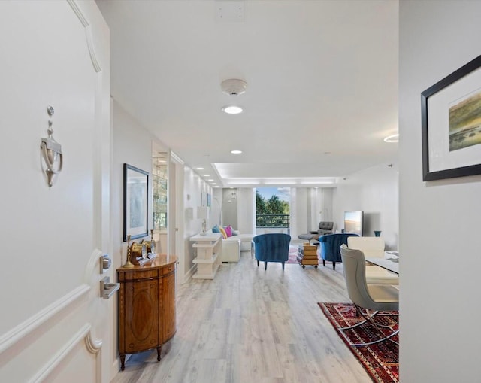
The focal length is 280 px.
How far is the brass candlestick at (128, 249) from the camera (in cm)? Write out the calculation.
Edge pixels: (130, 234), (125, 267)
Real size ~ 29.7 cm
Size in pixels = sqrt((130 - 125)**2 + (267 - 234)**2) = 33 px
Depth = focal length * real size / size in pixels = 280 * 29.7 / 33 = 252.0 cm
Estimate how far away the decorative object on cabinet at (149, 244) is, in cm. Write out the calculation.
Edge pixels: (151, 229), (154, 255)
Real size ~ 26.3 cm
Size in pixels = sqrt((154 - 151)**2 + (255 - 229)**2) = 26 px
Depth = focal length * real size / size in pixels = 280 * 26.3 / 26 = 283.2 cm
